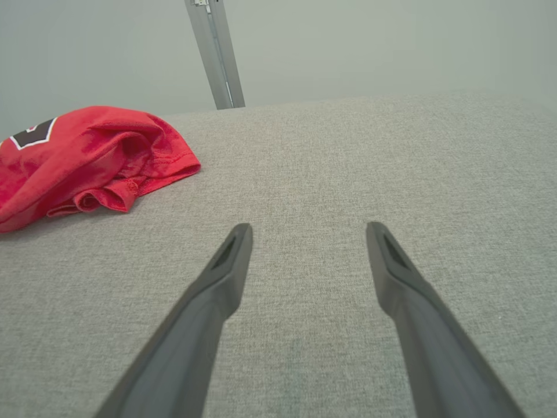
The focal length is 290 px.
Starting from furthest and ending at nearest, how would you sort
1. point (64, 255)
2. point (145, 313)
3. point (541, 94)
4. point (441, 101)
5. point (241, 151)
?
point (541, 94)
point (441, 101)
point (241, 151)
point (64, 255)
point (145, 313)

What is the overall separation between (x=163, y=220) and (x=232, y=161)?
3.47 inches

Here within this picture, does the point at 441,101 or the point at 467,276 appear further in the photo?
the point at 441,101

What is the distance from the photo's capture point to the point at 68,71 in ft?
2.255

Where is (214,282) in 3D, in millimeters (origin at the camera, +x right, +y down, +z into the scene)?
(-18, 21, 82)

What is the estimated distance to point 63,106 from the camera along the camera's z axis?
0.747m

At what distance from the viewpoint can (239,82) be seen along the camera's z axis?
69.7cm

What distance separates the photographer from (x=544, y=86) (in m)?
0.615

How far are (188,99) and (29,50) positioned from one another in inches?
14.33

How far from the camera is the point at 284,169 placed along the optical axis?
0.852ft

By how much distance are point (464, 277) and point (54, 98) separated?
938mm

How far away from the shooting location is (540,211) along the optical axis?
0.627ft

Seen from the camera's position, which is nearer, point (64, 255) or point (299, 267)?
point (299, 267)

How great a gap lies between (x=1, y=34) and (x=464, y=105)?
940 mm

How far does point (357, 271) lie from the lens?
17.5 centimetres

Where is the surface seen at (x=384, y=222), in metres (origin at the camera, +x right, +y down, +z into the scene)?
(0.076, 0.010, 0.200)

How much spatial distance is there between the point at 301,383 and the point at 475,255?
0.431 feet

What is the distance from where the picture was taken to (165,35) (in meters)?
0.626

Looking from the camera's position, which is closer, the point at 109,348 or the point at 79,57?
the point at 109,348

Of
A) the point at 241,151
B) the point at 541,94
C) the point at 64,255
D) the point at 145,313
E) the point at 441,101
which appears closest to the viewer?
the point at 145,313

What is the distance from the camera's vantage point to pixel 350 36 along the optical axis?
0.603 metres

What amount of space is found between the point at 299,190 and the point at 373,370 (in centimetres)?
14.0

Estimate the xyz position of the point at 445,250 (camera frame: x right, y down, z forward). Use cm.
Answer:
(10.8, 2.7, 17.8)
